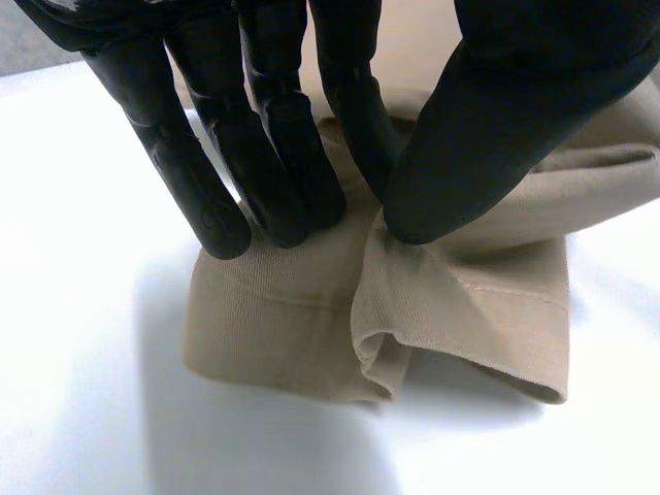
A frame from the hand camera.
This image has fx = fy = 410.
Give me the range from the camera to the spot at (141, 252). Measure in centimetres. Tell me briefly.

Somewhere near 37.6 cm.

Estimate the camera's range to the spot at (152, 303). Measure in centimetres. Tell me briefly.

I'd estimate 34.2 cm.

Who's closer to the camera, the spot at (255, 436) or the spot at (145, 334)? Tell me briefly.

The spot at (255, 436) is closer.

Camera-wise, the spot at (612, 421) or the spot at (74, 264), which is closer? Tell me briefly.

the spot at (612, 421)

